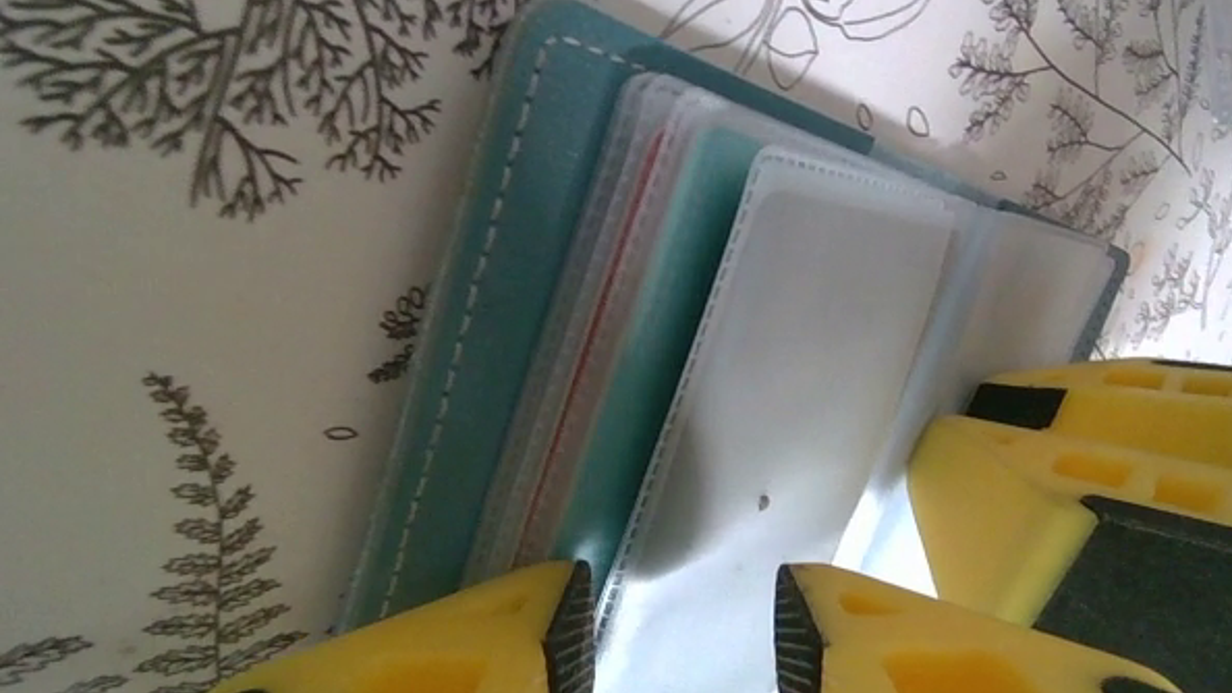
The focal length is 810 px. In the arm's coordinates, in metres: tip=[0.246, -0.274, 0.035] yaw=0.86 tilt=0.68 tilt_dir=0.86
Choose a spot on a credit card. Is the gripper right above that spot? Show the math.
Credit card: at (596, 349)
Where the gripper would land: (642, 560)
Error right in the picture ~ -0.001 m
Error up in the picture ~ 0.028 m
Picture right, in the arm's axes = (cos(yaw), sin(yaw)) = (cos(0.86), sin(0.86)) = (0.652, 0.758)
Picture up, in the arm's axes = (-sin(yaw), cos(yaw)) = (-0.758, 0.652)
Move = error right * picture right + error up * picture up = -0.001 * (0.652, 0.758) + 0.028 * (-0.758, 0.652) = (-0.022, 0.017) m
New position = tip + move = (0.246, -0.274) + (-0.022, 0.017) = (0.224, -0.257) m
Distance to move = sqrt((-0.022)**2 + 0.017**2) = 0.028 m
Lined up (within 0.02 m)? 0.028 >= 0.02, so no
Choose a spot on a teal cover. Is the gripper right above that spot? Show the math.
Teal cover: at (488, 283)
Where the gripper would land: (642, 560)
Error right in the picture ~ -0.009 m
Error up in the picture ~ 0.037 m
Picture right, in the arm's axes = (cos(yaw), sin(yaw)) = (cos(0.86), sin(0.86)) = (0.652, 0.758)
Picture up, in the arm's axes = (-sin(yaw), cos(yaw)) = (-0.758, 0.652)
Move = error right * picture right + error up * picture up = -0.009 * (0.652, 0.758) + 0.037 * (-0.758, 0.652) = (-0.034, 0.017) m
New position = tip + move = (0.246, -0.274) + (-0.034, 0.017) = (0.212, -0.257) m
Distance to move = sqrt((-0.034)**2 + 0.017**2) = 0.038 m
Lined up (within 0.02 m)? 0.038 >= 0.02, so no
